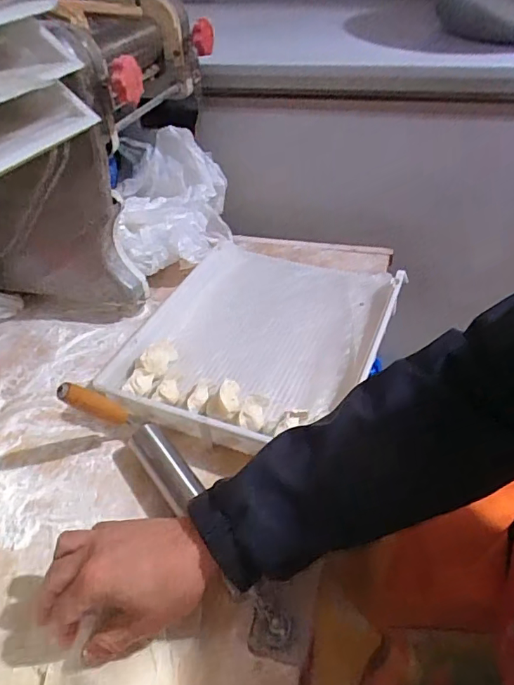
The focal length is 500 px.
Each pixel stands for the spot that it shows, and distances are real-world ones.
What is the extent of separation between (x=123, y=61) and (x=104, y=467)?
0.433 metres

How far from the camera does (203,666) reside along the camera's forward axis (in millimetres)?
383

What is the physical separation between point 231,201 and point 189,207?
246 mm

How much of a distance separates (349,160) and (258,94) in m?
0.192

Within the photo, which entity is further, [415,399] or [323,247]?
[323,247]

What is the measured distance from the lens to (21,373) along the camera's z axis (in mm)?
668

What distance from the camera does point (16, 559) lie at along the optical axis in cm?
46.9

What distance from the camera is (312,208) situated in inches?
44.94

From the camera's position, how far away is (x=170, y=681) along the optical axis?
0.377m

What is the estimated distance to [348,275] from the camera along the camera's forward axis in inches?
30.78

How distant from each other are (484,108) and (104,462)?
2.379 feet

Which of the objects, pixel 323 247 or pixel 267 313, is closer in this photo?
pixel 267 313

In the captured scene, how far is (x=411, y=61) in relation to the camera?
0.747m

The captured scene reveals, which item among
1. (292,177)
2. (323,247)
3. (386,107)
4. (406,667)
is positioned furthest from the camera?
(292,177)

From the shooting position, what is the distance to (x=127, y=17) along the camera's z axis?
675 mm

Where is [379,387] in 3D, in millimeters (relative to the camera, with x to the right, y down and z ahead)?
(98, 36, 398)

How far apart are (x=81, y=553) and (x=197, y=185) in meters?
0.580

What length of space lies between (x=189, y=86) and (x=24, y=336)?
464 millimetres

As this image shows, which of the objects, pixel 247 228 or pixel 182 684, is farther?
pixel 247 228

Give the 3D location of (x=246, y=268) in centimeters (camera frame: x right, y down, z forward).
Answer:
(-1.7, -12.0, 80.7)

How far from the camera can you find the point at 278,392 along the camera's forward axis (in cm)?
58.9

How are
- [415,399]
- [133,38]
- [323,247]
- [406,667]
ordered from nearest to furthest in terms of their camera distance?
[415,399]
[406,667]
[133,38]
[323,247]

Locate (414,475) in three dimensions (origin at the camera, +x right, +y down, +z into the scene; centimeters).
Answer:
(12.1, 10.3, 38.3)
